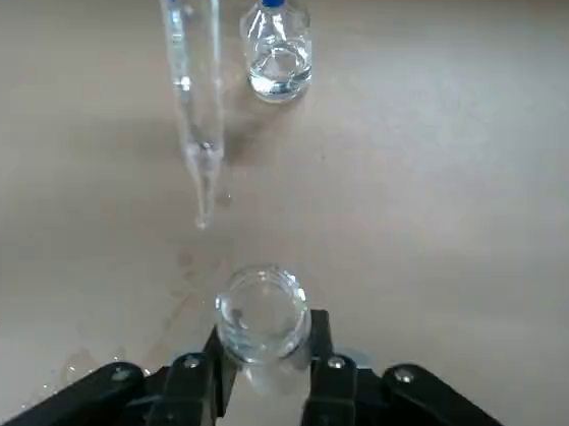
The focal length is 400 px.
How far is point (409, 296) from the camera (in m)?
0.28
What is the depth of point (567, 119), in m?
0.33
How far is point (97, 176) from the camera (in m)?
0.33
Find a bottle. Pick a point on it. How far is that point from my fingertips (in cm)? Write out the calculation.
Where the fingertips would meet: pixel (276, 330), depth: about 15.6 cm
Bottle: pixel (276, 35), depth: about 30.2 cm
Ahead = object depth - fingertip depth = 30.2 - 15.6 = 14.6 cm
Right of the fingertips: about -0.8 cm
Down from the fingertips: about -18.0 cm
Straight-line distance = sqrt(ahead^2 + right^2 + down^2) = sqrt(14.6^2 + (-0.8)^2 + (-18.0)^2) = 23.2 cm
